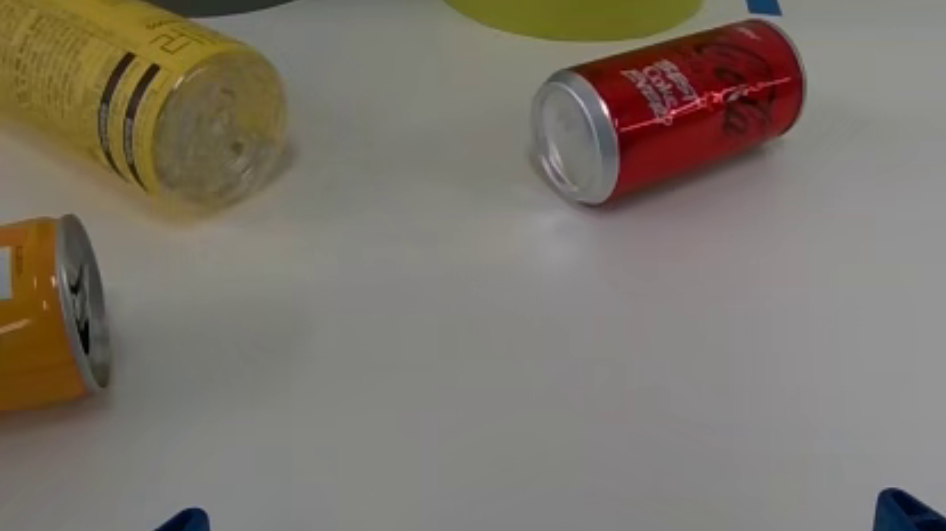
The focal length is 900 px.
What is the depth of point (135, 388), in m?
0.268
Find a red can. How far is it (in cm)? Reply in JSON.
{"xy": [673, 108], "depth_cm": 33.3}
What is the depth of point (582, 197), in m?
0.343
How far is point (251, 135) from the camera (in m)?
0.334
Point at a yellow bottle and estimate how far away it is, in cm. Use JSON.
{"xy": [135, 94], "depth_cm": 29.5}
